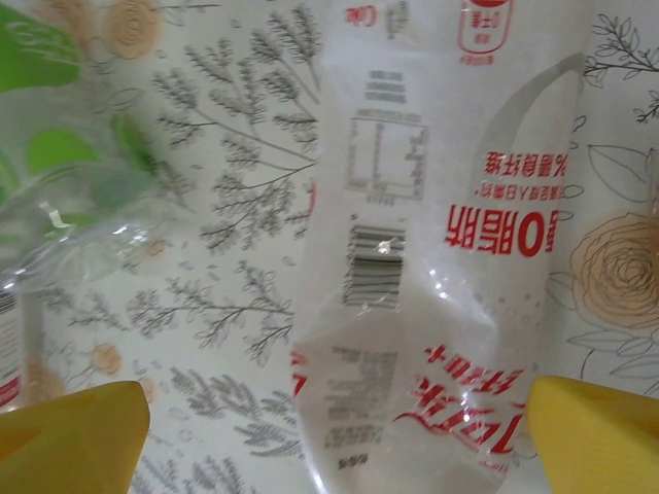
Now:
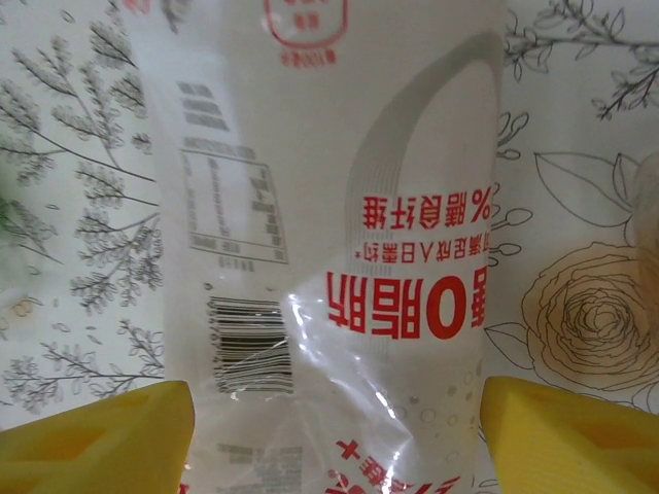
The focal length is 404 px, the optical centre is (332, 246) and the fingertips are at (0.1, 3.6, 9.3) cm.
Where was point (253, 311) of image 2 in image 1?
[384, 236]
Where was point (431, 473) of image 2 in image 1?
[505, 362]
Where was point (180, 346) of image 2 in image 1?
[319, 264]
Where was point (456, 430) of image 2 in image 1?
[527, 329]
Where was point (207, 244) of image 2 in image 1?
[359, 185]
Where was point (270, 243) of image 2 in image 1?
[411, 184]
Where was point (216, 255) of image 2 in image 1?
[365, 194]
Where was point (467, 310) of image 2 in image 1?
[544, 238]
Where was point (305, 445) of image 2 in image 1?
[400, 351]
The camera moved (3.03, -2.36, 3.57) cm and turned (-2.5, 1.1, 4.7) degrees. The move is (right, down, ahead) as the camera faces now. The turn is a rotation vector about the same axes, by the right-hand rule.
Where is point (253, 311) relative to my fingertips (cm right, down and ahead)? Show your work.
Same point in image 1: (384, 236)
Lens distortion: small
Corrected for the turn = (384, 236) rotated by (2.5, -1.1, -4.7) degrees = (375, 214)
Parallax in x = 375 - 253 = 122 px
Pixels from centre = 375 - 332 = 43 px
Depth = (focal length * move right - pixels from centre * move ahead) / parallax = (404 * 3.03 - 43 * 3.57) / 122 = (1224.12 - 153.51) / 122 = 1070.61 / 122 = 8.8 cm
Right of the camera = (x - centre x) * depth / focal length = (253 - 332) * 8.8 / 404 = -1.7 cm
Down from the camera = (y - centre y) * depth / focal length = (311 - 246) * 8.8 / 404 = 1.4 cm
From the fingertips = (right, down, depth) - fingertips = (-1.7, 1.4, 8.8) - (0.1, 3.6, 9.3) = (-1.8, -2.2, -0.5) cm
Between the fingers? no
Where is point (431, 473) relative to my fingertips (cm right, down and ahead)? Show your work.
Same point in image 1: (505, 362)
Lens distortion: small
Corrected for the turn = (505, 362) rotated by (2.5, -1.1, -4.7) degrees = (502, 328)
Parallax in y = 328 - 473 = -145 px
Pixels from centre = 328 - 246 = 82 px
Depth = (focal length * move down - pixels from centre * move ahead) / parallax = (404 * (-2.36) - 82 * 3.57) / (-145) = (-953.44 - 292.74) / (-145) = -1246.18 / (-145) = 8.6 cm
Right of the camera = (x - centre x) * depth / focal length = (431 - 332) * 8.6 / 404 = 2.1 cm
Down from the camera = (y - centre y) * depth / focal length = (473 - 246) * 8.6 / 404 = 4.8 cm
From the fingertips = (right, down, depth) - fingertips = (2.1, 4.8, 8.6) - (0.1, 3.6, 9.3) = (2.0, 1.2, -0.7) cm
Between the fingers? maybe
